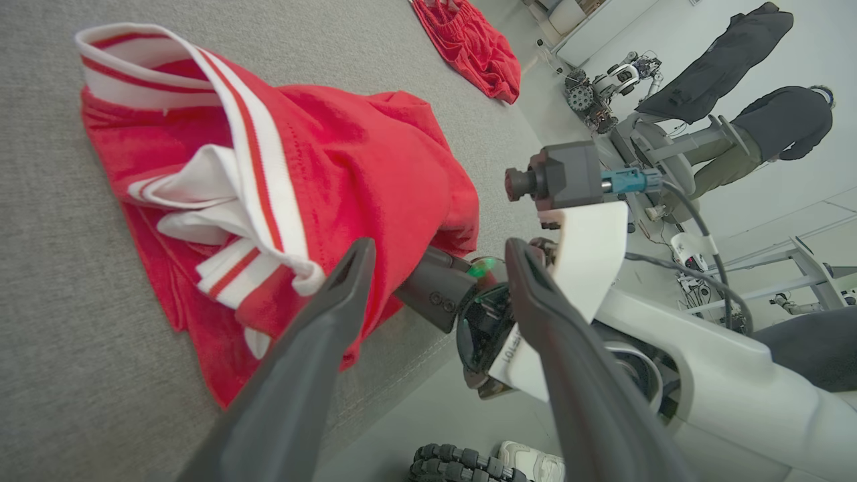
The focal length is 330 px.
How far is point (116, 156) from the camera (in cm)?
11.7
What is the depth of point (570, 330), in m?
0.069
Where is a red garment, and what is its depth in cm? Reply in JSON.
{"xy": [263, 173], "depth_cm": 10.8}
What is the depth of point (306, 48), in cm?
22.5
